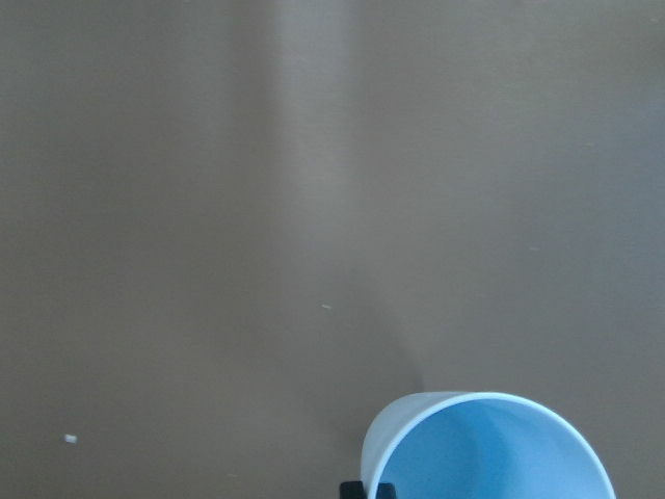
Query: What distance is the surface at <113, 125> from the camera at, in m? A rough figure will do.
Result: Roughly 0.26 metres.
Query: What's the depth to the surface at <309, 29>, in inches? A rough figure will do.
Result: That's 11 inches.
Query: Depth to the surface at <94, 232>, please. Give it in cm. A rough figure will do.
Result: The camera is 25 centimetres from the surface at <94, 232>.
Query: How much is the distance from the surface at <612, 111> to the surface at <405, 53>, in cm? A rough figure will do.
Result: roughly 13 centimetres
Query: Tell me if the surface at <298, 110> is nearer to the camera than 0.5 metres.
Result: yes
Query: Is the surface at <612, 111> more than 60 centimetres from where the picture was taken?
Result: no
